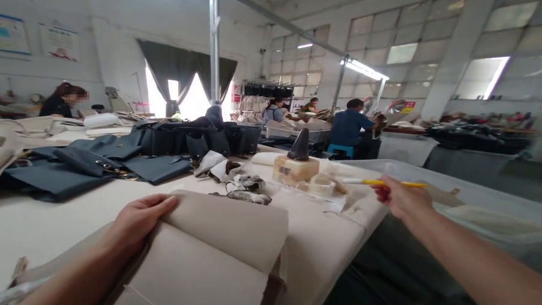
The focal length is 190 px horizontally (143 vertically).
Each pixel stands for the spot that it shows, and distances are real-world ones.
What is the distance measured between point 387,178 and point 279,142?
109.4 centimetres

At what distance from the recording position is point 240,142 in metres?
0.98

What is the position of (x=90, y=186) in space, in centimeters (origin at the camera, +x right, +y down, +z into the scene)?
(-51.4, 13.0, 48.3)

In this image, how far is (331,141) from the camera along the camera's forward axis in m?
3.25

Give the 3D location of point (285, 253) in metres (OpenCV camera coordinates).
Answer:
(0.024, 0.237, 0.364)

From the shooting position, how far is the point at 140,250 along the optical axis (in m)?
0.23

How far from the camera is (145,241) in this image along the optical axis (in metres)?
0.24

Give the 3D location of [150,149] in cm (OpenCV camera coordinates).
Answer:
(-55.9, -2.0, 82.2)

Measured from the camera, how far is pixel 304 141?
64.0 centimetres

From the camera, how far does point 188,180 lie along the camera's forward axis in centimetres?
61.2

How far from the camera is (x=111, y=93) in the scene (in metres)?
3.80

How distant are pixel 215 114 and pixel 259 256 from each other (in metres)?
0.82

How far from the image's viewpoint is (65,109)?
5.765 feet

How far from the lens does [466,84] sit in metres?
8.93
